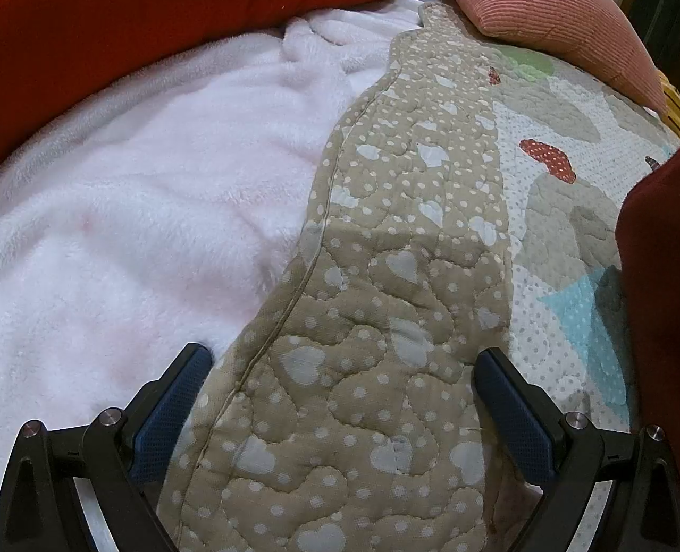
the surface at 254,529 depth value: 7 centimeters
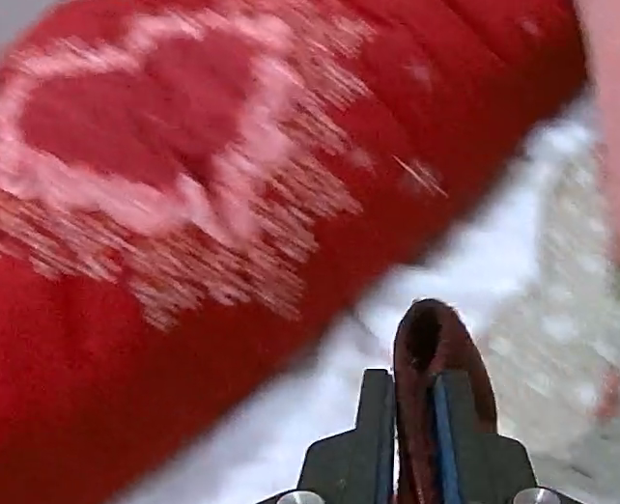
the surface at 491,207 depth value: 45 centimeters
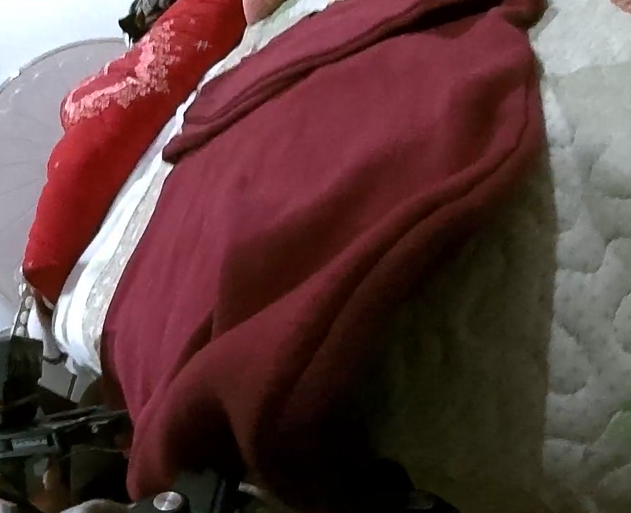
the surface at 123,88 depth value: 60 centimeters
